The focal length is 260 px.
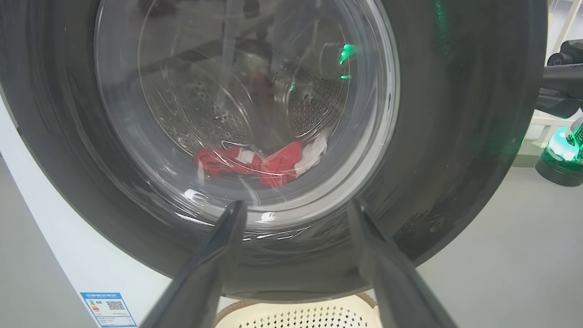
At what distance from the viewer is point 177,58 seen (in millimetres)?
304

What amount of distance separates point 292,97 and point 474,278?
64.4 cm

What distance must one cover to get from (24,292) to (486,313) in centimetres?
101.2

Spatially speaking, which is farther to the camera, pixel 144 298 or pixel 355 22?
pixel 144 298

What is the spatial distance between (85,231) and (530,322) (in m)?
0.854

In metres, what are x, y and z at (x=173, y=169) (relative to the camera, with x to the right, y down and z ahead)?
(-0.153, 0.007, 0.338)

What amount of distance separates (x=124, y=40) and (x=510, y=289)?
88.5cm

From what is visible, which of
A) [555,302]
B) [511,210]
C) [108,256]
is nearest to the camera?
[108,256]

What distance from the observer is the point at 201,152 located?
37.1cm

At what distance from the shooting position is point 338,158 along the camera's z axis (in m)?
0.342

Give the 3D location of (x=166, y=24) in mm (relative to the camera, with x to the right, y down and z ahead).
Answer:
(-135, -152, 278)

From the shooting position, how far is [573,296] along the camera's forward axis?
1.853ft

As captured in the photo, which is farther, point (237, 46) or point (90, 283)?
point (90, 283)

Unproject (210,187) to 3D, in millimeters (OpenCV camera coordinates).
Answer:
(-111, 32, 356)

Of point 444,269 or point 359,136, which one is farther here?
point 444,269

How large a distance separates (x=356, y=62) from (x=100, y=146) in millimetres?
304

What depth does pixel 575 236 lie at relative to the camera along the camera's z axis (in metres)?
0.748

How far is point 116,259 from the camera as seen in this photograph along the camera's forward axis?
1.244 ft

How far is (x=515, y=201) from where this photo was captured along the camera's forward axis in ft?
2.903

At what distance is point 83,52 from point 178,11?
0.340ft

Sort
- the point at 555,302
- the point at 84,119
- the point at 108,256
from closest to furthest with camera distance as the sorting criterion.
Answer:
the point at 84,119
the point at 108,256
the point at 555,302

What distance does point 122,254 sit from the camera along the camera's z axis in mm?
376

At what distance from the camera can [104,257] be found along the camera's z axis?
0.376m
